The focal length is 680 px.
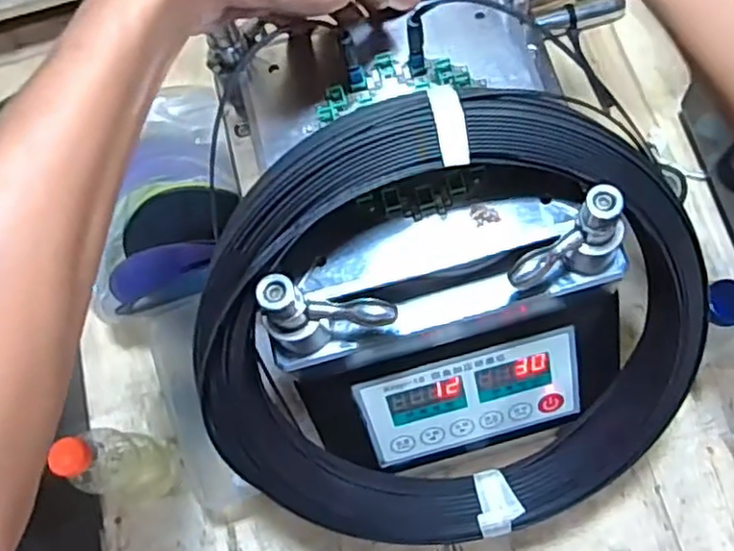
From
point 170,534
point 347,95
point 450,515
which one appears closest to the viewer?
point 347,95

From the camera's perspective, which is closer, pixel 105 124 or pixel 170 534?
pixel 105 124

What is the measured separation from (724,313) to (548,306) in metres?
0.12

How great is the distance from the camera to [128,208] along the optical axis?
2.031 ft

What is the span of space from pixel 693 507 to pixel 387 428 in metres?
0.29

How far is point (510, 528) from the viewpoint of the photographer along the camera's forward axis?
1.508 ft

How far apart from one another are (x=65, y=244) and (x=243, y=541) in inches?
16.29

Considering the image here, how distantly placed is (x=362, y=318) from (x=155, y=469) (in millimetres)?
341

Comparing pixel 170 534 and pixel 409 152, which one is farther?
pixel 170 534

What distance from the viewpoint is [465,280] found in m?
0.39

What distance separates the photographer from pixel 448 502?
470mm

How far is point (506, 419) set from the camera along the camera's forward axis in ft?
1.56

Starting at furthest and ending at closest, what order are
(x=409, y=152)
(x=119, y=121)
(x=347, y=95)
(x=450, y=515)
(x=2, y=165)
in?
(x=450, y=515) > (x=347, y=95) > (x=409, y=152) > (x=119, y=121) > (x=2, y=165)

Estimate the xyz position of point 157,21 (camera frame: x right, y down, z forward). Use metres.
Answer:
(-0.081, -0.099, 0.289)

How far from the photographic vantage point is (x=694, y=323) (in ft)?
1.27

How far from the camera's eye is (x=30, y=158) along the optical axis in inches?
10.13

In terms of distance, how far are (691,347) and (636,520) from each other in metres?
0.23

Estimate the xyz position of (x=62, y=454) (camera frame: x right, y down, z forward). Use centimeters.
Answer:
(-21.5, 13.0, 51.3)

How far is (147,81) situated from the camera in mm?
295

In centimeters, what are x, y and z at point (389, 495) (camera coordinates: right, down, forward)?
(1.6, 15.2, 45.9)

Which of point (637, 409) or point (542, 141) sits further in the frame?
point (637, 409)

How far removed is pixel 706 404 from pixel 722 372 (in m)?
0.03

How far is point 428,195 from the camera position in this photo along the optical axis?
14.87 inches
